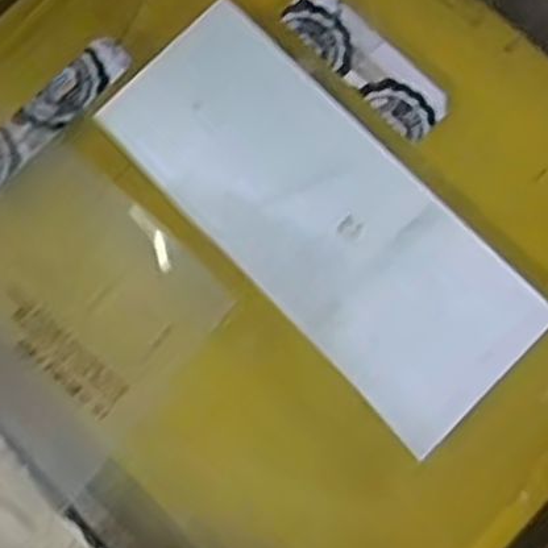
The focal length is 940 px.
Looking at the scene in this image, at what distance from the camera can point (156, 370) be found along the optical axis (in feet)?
1.991

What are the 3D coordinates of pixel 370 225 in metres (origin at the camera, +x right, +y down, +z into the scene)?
(0.061, -0.030, 0.587)

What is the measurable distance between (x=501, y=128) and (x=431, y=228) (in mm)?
100

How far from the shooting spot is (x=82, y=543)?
57.6 cm

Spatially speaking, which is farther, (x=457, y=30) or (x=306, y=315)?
(x=457, y=30)

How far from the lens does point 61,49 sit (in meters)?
0.627

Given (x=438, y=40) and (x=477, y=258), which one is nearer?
(x=477, y=258)

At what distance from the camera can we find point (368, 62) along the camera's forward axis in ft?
1.959

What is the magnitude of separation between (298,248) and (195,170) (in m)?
0.082

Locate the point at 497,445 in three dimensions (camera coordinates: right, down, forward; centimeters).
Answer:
(14.5, 11.1, 61.7)

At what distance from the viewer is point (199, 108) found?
603 mm

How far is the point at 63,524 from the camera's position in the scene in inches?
22.72

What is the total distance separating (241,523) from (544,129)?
1.064 ft

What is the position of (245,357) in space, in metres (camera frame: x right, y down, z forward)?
(-0.018, 0.054, 0.616)

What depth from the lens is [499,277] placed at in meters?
0.574

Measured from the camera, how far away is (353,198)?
0.589m

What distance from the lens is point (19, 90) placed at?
615 mm

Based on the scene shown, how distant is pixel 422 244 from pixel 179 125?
0.564 feet

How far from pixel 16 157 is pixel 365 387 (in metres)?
0.264

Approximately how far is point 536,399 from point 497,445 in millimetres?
40
